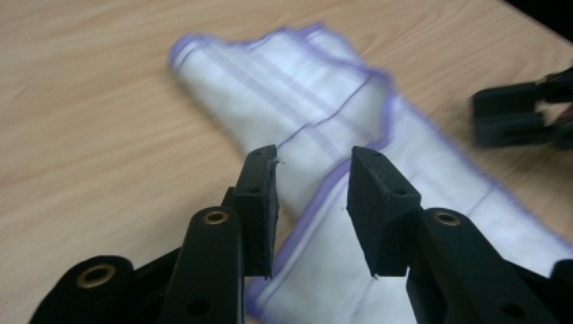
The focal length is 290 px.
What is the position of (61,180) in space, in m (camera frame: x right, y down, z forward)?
(-0.121, 0.010, 0.157)

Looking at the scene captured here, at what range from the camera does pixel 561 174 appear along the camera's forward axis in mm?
221

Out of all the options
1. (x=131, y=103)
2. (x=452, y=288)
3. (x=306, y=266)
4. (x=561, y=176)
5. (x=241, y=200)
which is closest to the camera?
(x=452, y=288)

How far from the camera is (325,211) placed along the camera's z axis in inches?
6.41

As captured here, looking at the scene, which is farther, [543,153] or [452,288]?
[543,153]

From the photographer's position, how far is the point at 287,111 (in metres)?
0.203

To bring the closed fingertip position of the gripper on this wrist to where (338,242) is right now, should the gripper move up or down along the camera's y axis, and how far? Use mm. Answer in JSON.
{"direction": "down", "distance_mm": 36}

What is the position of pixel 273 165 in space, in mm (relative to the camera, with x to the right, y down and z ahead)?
(-5, 1, 102)

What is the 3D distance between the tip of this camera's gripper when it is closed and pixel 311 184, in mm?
66

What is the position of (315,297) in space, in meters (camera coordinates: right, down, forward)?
(0.014, 0.067, 0.146)

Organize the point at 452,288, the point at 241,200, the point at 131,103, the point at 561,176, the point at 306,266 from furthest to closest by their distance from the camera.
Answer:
the point at 561,176, the point at 131,103, the point at 306,266, the point at 241,200, the point at 452,288

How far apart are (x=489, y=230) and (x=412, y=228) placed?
0.146 m

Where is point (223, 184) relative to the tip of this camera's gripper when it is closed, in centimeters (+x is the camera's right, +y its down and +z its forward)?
(-4.6, 0.5, 5.7)

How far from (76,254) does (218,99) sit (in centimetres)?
11.8

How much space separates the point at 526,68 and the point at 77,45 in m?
0.403

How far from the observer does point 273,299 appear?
14.2 centimetres

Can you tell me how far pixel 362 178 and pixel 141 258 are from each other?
115mm

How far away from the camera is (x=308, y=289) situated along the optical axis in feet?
0.482

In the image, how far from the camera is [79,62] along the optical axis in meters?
0.202

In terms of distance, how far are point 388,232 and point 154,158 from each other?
143 millimetres

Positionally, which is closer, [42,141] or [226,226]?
[226,226]

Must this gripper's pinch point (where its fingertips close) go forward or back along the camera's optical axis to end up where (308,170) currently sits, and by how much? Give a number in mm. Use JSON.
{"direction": "forward", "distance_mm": 70}

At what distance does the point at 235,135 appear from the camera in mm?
190

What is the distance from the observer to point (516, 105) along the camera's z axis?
205mm

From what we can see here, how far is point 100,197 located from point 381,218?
146 mm

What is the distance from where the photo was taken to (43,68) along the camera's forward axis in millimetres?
195

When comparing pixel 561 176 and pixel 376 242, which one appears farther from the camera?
pixel 561 176
